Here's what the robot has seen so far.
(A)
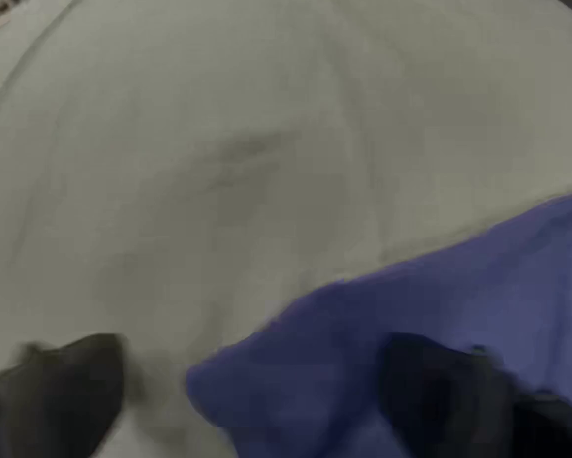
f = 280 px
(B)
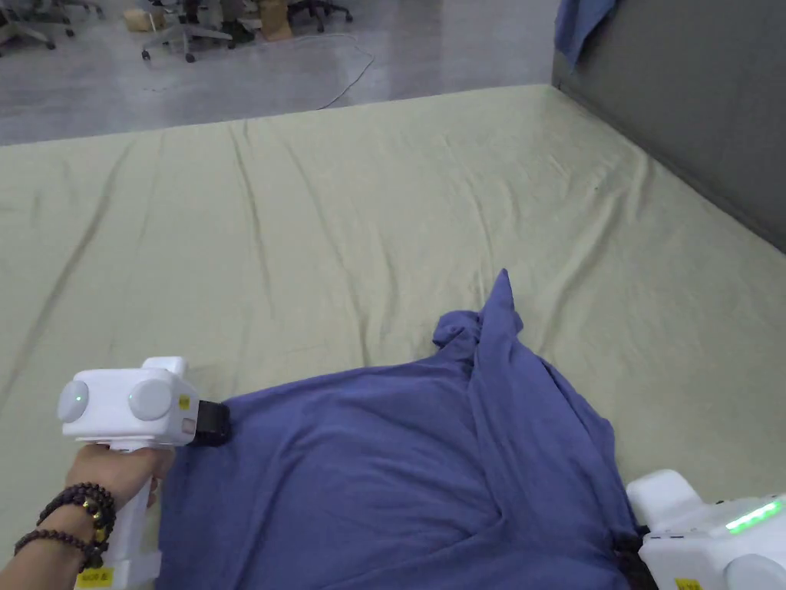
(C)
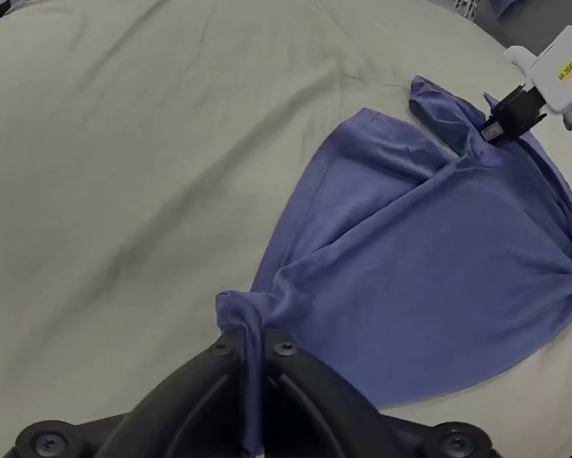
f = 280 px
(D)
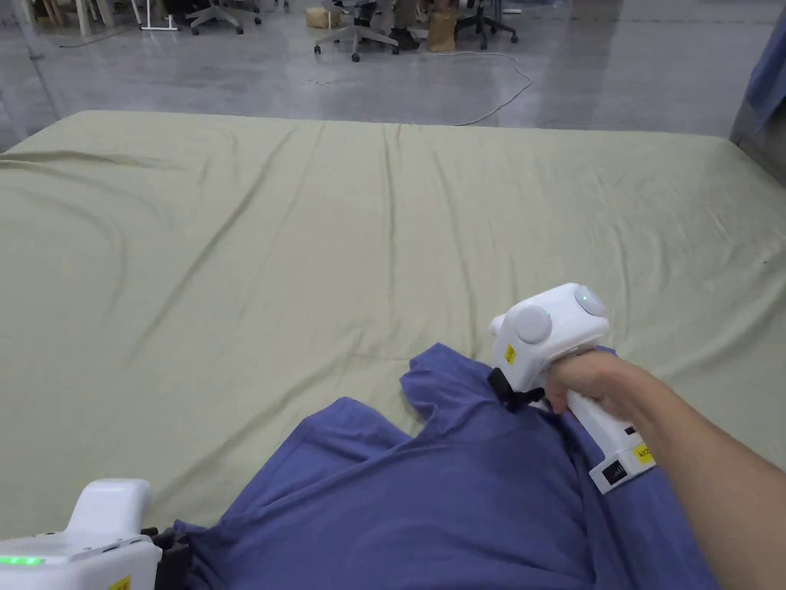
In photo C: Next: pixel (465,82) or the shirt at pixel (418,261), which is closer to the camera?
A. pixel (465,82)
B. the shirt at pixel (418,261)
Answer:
B
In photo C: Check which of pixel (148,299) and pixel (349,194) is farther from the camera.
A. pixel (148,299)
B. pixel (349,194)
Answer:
B
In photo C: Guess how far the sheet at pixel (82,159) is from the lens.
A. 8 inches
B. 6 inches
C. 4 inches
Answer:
A
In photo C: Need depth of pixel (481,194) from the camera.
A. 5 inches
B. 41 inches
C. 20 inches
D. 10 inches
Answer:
D
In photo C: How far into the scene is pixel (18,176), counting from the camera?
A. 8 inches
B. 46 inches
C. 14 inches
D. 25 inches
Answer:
A
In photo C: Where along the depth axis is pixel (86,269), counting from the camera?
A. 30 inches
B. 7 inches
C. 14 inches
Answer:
B
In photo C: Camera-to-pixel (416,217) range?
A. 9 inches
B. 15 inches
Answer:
A
